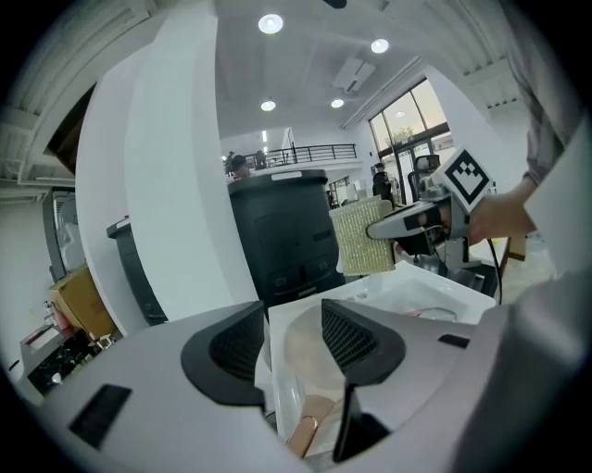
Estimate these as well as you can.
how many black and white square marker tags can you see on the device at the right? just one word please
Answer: one
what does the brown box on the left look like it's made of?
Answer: cardboard
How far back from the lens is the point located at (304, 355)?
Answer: The depth is 33.8cm.
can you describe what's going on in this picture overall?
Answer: it's a fisheye view from a gripper over a white basin in a bright room with a high ceiling and big windows. on the right, a person's arm is working another gripper that holds a yellowish textured pad. there's a big dark bin behind the basin and a railing up in the background.
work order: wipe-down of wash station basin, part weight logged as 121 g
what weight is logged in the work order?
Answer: 121 g
